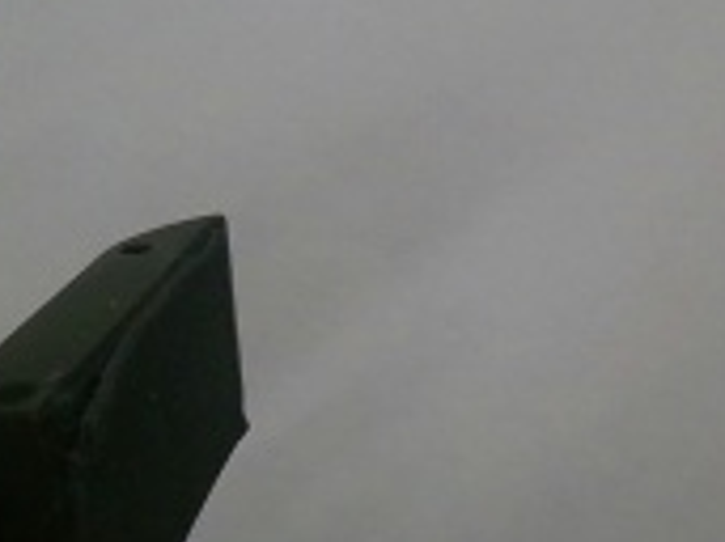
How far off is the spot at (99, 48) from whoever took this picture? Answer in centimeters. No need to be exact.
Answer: 19
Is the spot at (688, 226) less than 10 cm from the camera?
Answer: No
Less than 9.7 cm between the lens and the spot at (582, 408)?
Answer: No
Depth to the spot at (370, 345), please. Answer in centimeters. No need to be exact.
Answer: 18
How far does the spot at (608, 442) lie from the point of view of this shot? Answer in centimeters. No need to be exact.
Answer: 18
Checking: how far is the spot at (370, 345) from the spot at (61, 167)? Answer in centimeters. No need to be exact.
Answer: 7
